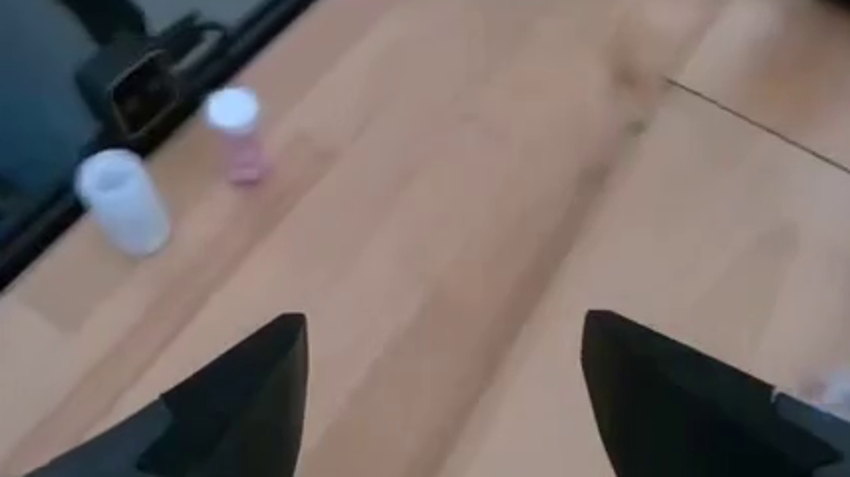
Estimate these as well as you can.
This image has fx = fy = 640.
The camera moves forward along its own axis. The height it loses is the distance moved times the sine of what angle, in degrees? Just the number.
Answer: 62
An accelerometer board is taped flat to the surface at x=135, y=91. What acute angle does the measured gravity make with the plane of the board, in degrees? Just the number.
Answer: 8
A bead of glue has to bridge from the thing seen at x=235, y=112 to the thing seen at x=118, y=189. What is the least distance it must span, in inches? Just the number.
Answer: 1.6
